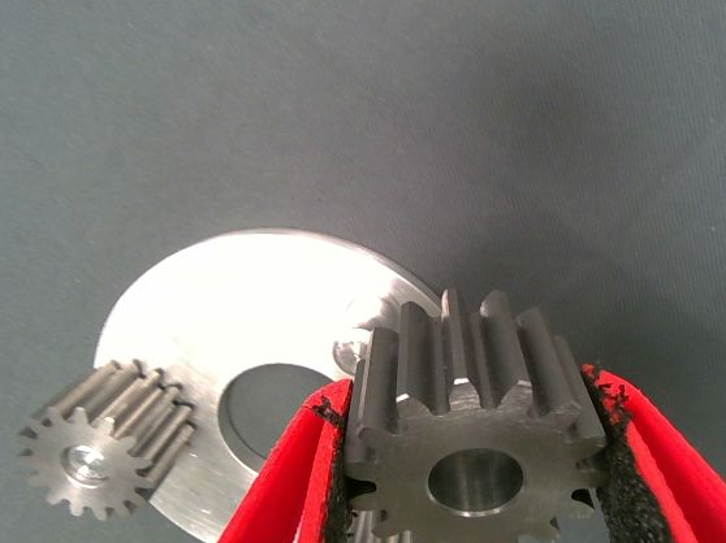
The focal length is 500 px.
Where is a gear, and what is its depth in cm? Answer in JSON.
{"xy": [108, 441], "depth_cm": 14.0}
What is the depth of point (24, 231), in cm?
15.5
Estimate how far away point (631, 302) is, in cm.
15.2
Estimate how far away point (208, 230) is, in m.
0.151
